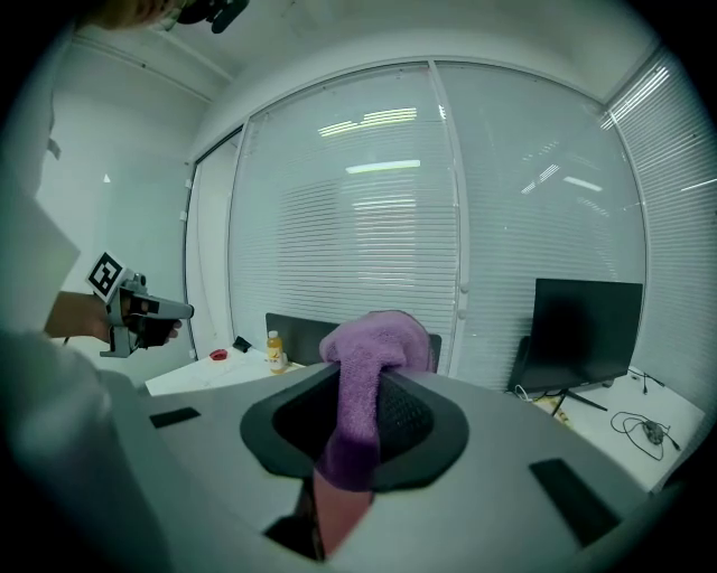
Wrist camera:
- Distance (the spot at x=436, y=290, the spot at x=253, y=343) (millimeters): 1000
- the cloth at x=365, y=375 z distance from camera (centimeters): 9.2
